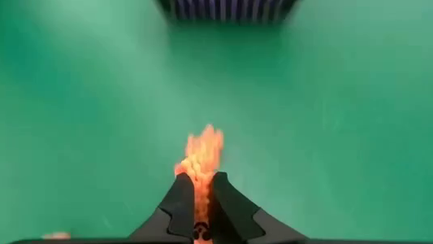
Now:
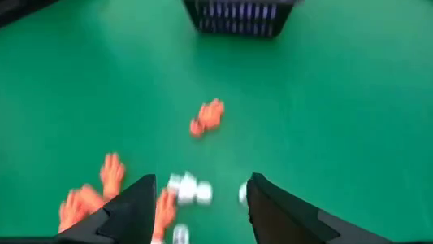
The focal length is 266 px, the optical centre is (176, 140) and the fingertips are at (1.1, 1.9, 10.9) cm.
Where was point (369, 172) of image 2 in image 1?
out of view
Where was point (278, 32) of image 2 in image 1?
[285, 16]
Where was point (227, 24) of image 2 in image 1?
[212, 11]
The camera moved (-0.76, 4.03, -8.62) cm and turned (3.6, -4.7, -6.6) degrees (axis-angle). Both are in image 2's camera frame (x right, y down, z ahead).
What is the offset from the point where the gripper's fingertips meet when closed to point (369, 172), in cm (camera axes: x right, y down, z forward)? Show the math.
Same point in image 1: out of view, so can't triangulate
Depth ~ 19.2 cm
Right of the camera ~ 14.2 cm
Down from the camera ~ 2.3 cm
From the fingertips = (right, down, depth) - fingertips = (14.2, 2.3, 19.2) - (1.1, 1.9, 10.9) = (13.1, 0.4, 8.3) cm
Between the fingers? no
